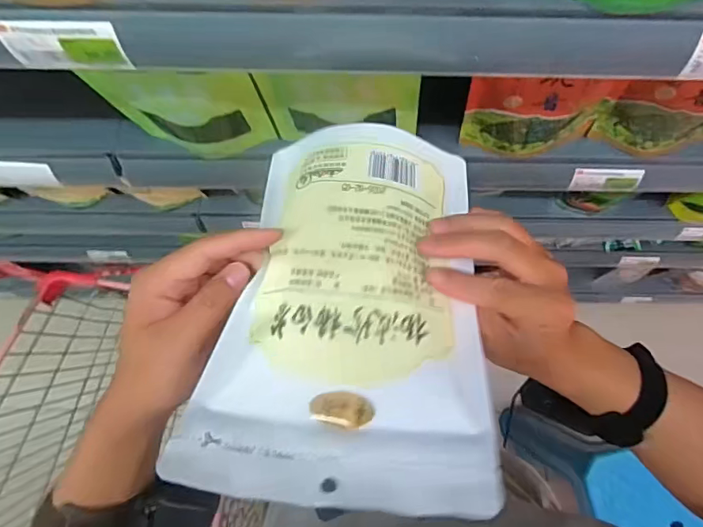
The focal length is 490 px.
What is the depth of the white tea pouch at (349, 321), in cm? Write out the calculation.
Edges: (340, 125), (340, 510)
Physical span ~ 21.8 cm
Span in the image = 510 - 125 = 385 px
Depth = focal length * physical span / span in the image = 490 * 21.8 / 385 = 27.7 cm
